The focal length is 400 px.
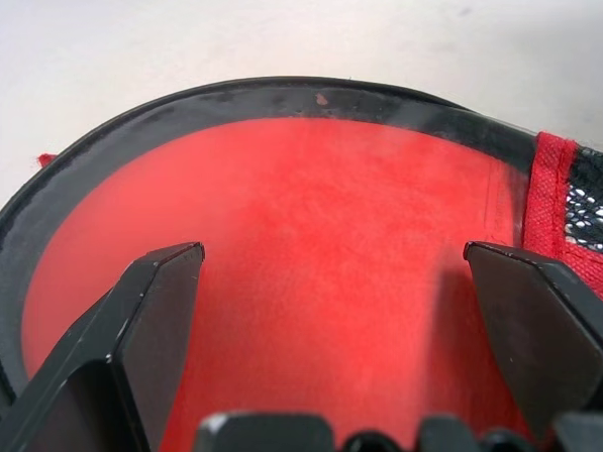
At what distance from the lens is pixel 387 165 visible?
0.140 metres

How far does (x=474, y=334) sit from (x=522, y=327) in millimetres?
24

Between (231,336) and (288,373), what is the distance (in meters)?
0.017

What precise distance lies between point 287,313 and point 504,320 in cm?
5.2

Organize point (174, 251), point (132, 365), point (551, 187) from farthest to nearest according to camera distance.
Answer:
point (551, 187) → point (174, 251) → point (132, 365)

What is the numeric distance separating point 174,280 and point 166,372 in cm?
1.9

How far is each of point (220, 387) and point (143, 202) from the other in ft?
0.224

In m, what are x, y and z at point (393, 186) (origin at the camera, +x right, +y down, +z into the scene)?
(0.031, -0.013, 0.134)

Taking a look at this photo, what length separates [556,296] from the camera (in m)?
0.068

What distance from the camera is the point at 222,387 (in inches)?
3.69

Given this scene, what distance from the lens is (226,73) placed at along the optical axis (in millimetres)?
216

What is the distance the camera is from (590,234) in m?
0.112

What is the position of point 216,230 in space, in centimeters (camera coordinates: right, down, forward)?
(-2.6, 0.2, 12.4)

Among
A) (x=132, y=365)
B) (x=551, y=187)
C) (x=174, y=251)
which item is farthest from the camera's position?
(x=551, y=187)

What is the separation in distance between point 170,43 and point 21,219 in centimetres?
17.0

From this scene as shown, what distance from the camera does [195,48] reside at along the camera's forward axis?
0.781 feet

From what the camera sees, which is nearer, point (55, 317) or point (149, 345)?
point (149, 345)

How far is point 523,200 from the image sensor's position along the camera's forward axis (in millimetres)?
126

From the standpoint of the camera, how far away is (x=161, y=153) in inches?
5.71

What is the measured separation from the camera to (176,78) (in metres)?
0.215

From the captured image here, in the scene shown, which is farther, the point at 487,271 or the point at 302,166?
the point at 302,166

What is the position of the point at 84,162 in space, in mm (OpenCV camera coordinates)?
(-73, -21, 133)
